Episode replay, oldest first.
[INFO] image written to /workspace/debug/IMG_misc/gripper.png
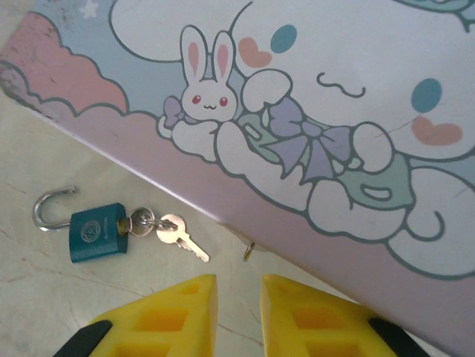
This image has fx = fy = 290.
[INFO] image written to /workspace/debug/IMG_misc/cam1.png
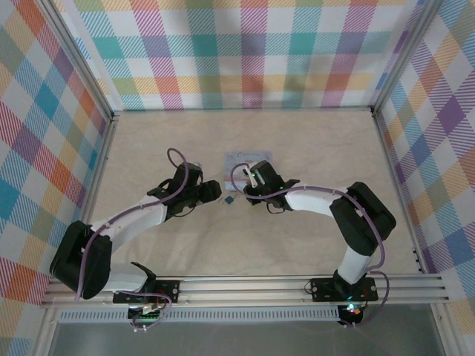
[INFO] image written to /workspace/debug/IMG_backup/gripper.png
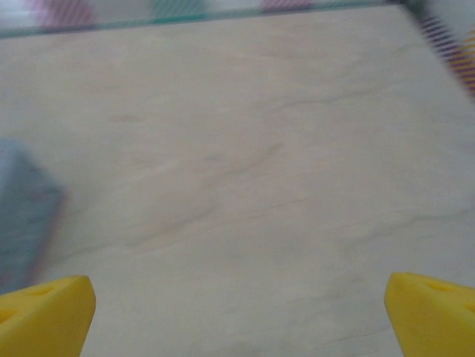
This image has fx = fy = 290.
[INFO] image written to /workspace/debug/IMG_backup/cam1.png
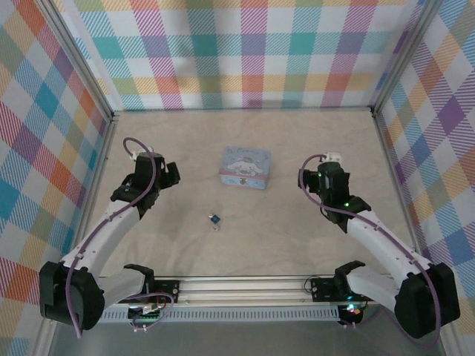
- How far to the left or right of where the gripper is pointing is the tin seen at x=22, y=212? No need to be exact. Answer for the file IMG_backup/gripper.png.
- left by 0.18 metres
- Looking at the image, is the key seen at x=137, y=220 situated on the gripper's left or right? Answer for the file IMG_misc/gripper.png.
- left
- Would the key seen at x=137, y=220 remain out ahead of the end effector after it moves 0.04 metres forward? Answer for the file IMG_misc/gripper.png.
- yes
